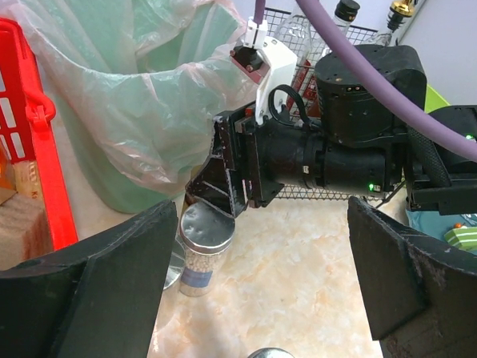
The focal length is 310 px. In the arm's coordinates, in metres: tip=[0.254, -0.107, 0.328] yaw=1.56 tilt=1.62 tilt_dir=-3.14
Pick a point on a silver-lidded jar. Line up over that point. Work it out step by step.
Silver-lidded jar: at (207, 230)
Where the gripper would land: (201, 354)
Gap right in the image ≈ -0.017 m
Gap up in the image ≈ 0.081 m
Image right, in the arm's axes = (cos(yaw), sin(yaw)) = (cos(1.56), sin(1.56)) = (0.011, 1.000)
Image up, in the arm's axes = (-sin(yaw), cos(yaw)) = (-1.000, 0.011)
Move = gap right × image right + gap up × image up = -0.017 × (0.011, 1.000) + 0.081 × (-1.000, 0.011) = (-0.081, -0.016) m
Target = tip + move = (0.254, -0.107) + (-0.081, -0.016) = (0.173, -0.123) m
Distance to move = √((-0.081)² + (-0.016)²) = 0.083 m
Lined up before moving (within 0.02 m)? 0.083 ≥ 0.02, so no
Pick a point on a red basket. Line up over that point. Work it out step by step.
Red basket: at (33, 109)
Where the gripper would land: (201, 354)
Gap right in the image ≈ -0.171 m
Gap up in the image ≈ 0.112 m
Image right, in the arm's axes = (cos(yaw), sin(yaw)) = (cos(1.56), sin(1.56)) = (0.011, 1.000)
Image up, in the arm's axes = (-sin(yaw), cos(yaw)) = (-1.000, 0.011)
Move = gap right × image right + gap up × image up = -0.171 × (0.011, 1.000) + 0.112 × (-1.000, 0.011) = (-0.114, -0.170) m
Target = tip + move = (0.254, -0.107) + (-0.114, -0.170) = (0.140, -0.277) m
Distance to move = √((-0.114)² + (-0.170)²) = 0.205 m
Lined up before moving (within 0.02 m)? 0.205 ≥ 0.02, so no
